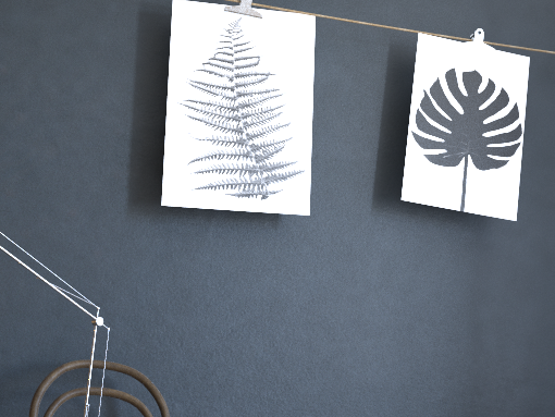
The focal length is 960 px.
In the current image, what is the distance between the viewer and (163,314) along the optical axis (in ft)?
9.56

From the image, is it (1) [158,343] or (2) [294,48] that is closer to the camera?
(1) [158,343]

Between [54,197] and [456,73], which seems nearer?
[54,197]

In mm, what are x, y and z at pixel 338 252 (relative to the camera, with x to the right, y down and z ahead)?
(196, 141, 3114)

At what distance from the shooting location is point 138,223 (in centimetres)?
295

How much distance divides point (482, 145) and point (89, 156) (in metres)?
1.27

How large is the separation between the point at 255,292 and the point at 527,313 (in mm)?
937

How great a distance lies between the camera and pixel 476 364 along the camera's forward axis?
317cm

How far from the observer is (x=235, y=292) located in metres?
2.99

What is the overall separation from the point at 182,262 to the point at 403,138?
0.87m

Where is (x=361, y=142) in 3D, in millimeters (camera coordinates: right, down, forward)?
(275, -217, 3215)

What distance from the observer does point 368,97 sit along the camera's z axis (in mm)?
3255

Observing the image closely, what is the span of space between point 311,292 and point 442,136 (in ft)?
2.17

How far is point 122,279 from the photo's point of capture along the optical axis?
2901mm

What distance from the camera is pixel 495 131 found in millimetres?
3235

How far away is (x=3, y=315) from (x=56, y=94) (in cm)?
70

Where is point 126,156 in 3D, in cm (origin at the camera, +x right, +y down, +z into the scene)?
(-47, -16, 298)

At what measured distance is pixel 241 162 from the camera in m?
2.98

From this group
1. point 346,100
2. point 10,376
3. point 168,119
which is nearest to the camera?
point 10,376

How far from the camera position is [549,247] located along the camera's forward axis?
3326 millimetres

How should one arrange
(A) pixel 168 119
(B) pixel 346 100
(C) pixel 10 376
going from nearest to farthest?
(C) pixel 10 376 → (A) pixel 168 119 → (B) pixel 346 100

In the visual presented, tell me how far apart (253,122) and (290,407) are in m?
0.89

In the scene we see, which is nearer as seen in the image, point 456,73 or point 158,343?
point 158,343
